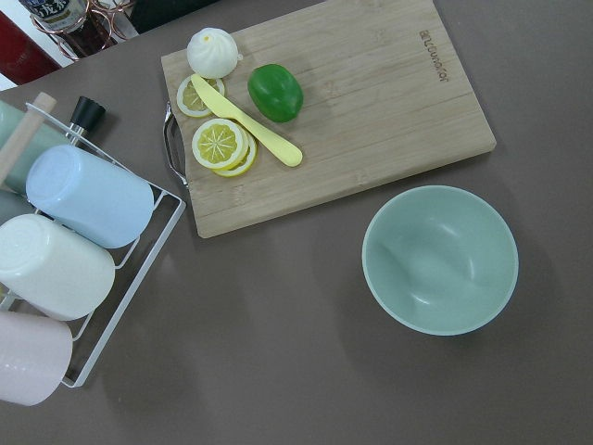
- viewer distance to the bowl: 0.44 m
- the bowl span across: 0.13 m
